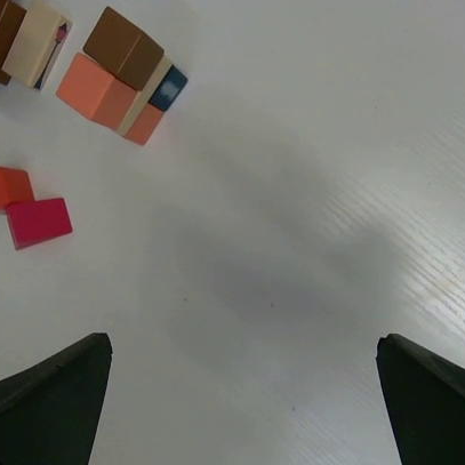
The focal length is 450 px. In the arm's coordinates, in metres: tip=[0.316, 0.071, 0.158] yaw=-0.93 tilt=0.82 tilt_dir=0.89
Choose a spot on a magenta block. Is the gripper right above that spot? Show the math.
Magenta block: pixel (35, 222)
Where the gripper would land: (308, 293)
Gap right in the image ≈ -0.209 m
Gap up in the image ≈ 0.053 m
Image right, in the arm's axes = (cos(yaw), sin(yaw)) = (cos(-0.93), sin(-0.93)) = (0.598, -0.802)
Image up, in the arm's axes = (-sin(yaw), cos(yaw)) = (0.802, 0.598)
Move = gap right · image right + gap up · image up = -0.209 · (0.598, -0.802) + 0.053 · (0.802, 0.598) = (-0.082, 0.199) m
Goal = tip + move = (0.316, 0.071) + (-0.082, 0.199) = (0.234, 0.270) m
Length of the move = √((-0.082)² + 0.199²) = 0.215 m
Lined up (within 0.02 m)? 0.215 ≥ 0.02, so no
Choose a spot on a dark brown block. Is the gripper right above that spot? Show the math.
Dark brown block: pixel (120, 47)
Where the gripper would land: (308, 293)
Gap right in the image ≈ -0.099 m
Gap up in the image ≈ 0.149 m
Image right, in the arm's axes = (cos(yaw), sin(yaw)) = (cos(-0.93), sin(-0.93)) = (0.598, -0.802)
Image up, in the arm's axes = (-sin(yaw), cos(yaw)) = (0.802, 0.598)
Move = gap right · image right + gap up · image up = -0.099 · (0.598, -0.802) + 0.149 · (0.802, 0.598) = (0.060, 0.168) m
Goal = tip + move = (0.316, 0.071) + (0.060, 0.168) = (0.376, 0.239) m
Length of the move = √(0.060² + 0.168²) = 0.178 m
Lined up (within 0.02 m)? 0.178 ≥ 0.02, so no
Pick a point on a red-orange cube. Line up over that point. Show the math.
Red-orange cube: pixel (0, 186)
Where the gripper would land: (308, 293)
Gap right in the image ≈ -0.230 m
Gap up in the image ≈ 0.079 m
Image right, in the arm's axes = (cos(yaw), sin(yaw)) = (cos(-0.93), sin(-0.93)) = (0.598, -0.802)
Image up, in the arm's axes = (-sin(yaw), cos(yaw)) = (0.802, 0.598)
Move = gap right · image right + gap up · image up = -0.230 · (0.598, -0.802) + 0.079 · (0.802, 0.598) = (-0.074, 0.232) m
Goal = tip + move = (0.316, 0.071) + (-0.074, 0.232) = (0.242, 0.303) m
Length of the move = √((-0.074)² + 0.232²) = 0.244 m
Lined up to begin with (within 0.02 m)? 0.244 ≥ 0.02, so no
